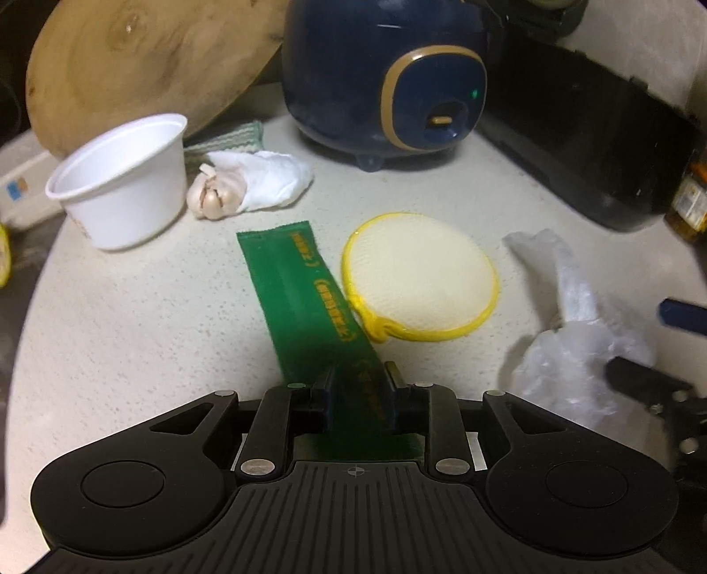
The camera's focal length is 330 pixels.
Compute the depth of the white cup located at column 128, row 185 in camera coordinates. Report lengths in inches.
8.0
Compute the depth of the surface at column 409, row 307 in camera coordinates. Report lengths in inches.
7.8
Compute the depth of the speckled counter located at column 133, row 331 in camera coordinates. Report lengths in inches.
7.5
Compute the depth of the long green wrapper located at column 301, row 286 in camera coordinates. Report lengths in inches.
8.2
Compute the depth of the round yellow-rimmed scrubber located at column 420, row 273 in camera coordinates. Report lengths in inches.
8.5
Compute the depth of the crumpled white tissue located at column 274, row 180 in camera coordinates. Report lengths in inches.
10.3
